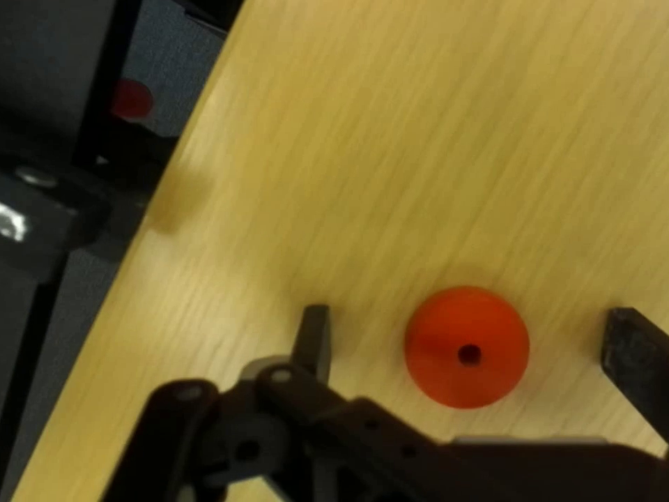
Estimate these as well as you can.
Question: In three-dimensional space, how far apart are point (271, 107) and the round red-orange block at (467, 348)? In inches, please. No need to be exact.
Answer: Around 4 inches.

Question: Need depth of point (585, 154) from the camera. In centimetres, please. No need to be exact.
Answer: Depth: 14 centimetres.

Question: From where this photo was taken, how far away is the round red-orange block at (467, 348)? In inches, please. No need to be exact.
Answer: 6 inches or so.

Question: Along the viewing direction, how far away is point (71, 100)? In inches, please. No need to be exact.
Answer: About 6 inches.

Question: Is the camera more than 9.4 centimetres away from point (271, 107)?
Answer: yes

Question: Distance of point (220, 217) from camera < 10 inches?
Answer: yes

